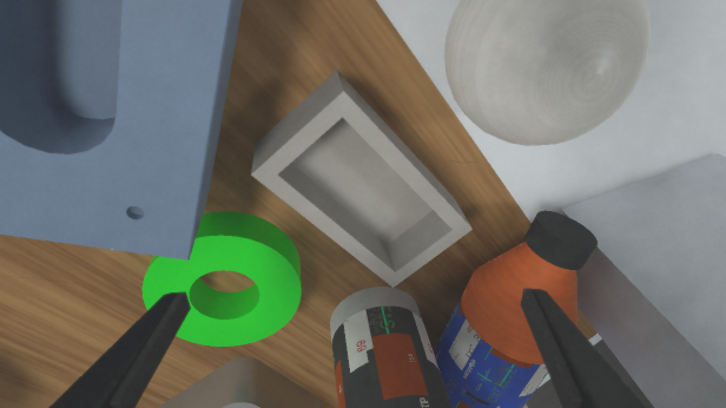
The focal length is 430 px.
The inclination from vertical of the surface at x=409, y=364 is 0 degrees.
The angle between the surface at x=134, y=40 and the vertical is 90 degrees.
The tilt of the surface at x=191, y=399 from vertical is 0 degrees.
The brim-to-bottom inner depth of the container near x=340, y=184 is 2.1cm.
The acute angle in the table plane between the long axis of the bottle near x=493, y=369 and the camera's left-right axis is 75 degrees.
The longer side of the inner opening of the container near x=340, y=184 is 7.5cm.
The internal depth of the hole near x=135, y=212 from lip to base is 0.3cm.
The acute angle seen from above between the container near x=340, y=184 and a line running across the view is 49 degrees.
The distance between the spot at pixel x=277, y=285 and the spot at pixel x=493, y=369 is 11.5cm.
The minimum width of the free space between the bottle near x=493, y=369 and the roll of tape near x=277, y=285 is 8.5cm.
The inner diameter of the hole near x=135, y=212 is 0.5cm.
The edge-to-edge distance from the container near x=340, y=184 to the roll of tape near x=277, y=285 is 2.6cm.
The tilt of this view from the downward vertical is 34 degrees.
